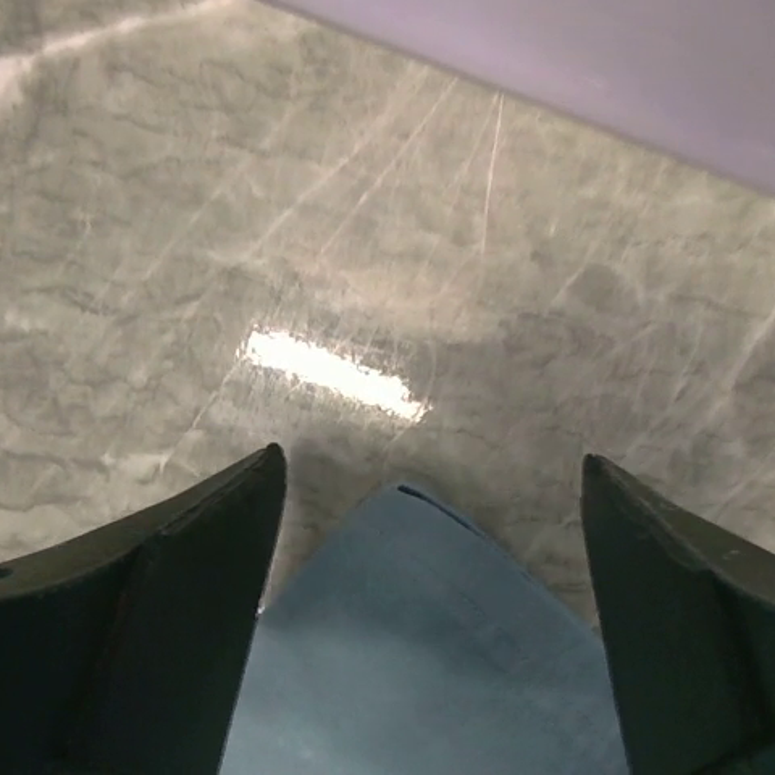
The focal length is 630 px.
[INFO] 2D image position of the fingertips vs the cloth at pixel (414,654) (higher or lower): Higher.
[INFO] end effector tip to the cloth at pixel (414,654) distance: 2 in.
